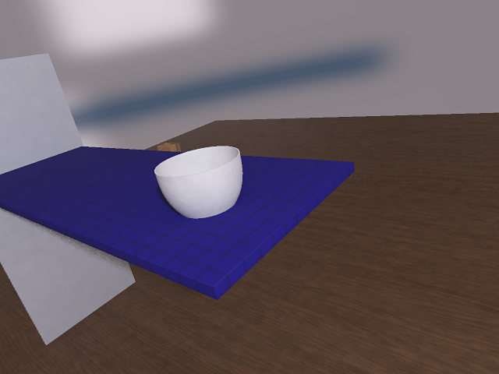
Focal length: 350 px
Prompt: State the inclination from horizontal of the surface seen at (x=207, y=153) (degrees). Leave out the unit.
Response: 89

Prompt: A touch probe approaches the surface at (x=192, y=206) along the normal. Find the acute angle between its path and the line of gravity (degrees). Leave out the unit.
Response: 71

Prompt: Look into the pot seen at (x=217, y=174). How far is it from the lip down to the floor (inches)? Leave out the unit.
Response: 4.3

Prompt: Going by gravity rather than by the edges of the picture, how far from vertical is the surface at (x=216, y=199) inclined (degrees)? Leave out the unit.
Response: 17

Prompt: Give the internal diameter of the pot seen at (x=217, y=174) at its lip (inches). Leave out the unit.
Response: 7.9

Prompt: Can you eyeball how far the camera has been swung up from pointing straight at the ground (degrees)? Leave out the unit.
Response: 68

